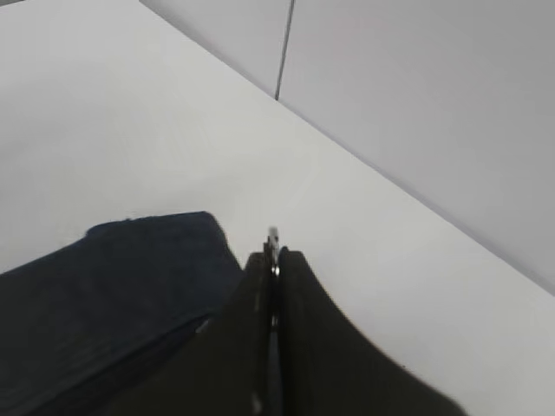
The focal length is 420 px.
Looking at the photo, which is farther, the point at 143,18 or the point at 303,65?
the point at 143,18

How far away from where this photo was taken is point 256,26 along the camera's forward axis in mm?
522

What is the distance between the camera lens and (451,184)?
43.0 centimetres

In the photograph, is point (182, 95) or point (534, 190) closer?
point (534, 190)

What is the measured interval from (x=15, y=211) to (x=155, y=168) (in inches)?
5.32

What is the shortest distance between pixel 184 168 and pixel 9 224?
170 millimetres

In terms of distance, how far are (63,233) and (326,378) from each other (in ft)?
1.272

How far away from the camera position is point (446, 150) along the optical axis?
0.416 m

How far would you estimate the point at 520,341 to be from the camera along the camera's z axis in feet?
1.191

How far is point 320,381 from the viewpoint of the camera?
0.065 metres

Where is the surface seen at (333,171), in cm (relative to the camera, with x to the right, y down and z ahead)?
(6.1, -2.4, 48.3)

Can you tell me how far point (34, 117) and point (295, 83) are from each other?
306 mm

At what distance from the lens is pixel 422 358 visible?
346mm

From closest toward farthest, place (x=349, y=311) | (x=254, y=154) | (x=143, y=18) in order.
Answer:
(x=349, y=311) < (x=254, y=154) < (x=143, y=18)

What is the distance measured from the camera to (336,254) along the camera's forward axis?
1.330ft

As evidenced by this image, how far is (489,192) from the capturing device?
40.4 centimetres

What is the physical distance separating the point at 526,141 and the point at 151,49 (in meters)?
0.493

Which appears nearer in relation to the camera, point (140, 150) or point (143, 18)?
point (140, 150)

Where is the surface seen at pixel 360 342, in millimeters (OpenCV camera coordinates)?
(14, 27, 76)

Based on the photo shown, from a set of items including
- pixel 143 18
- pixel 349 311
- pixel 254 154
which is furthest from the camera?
pixel 143 18

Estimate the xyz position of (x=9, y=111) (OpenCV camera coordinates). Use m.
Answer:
(-0.314, -0.094, 0.498)

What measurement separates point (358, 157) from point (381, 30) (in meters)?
0.152

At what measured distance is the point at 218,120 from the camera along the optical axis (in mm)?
522
